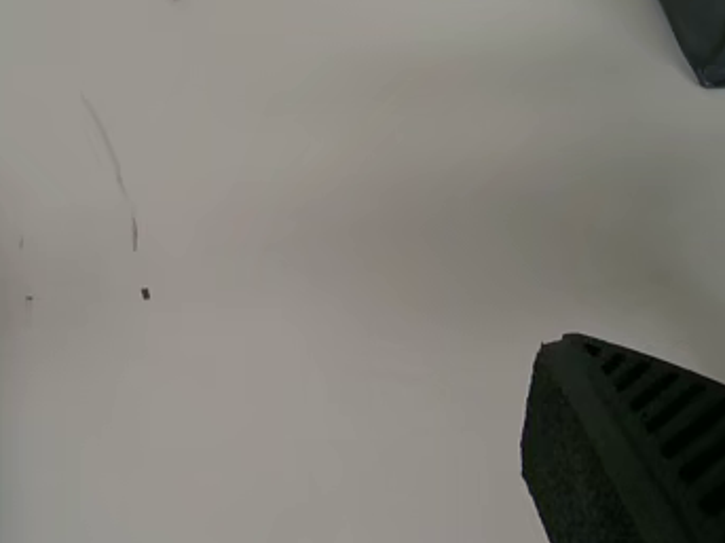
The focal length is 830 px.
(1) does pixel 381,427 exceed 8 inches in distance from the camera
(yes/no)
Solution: yes
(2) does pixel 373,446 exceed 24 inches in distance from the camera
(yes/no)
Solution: no
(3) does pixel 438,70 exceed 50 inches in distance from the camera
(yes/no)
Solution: no
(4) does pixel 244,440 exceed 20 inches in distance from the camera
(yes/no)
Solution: no
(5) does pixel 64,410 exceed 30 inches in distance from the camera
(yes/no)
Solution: no
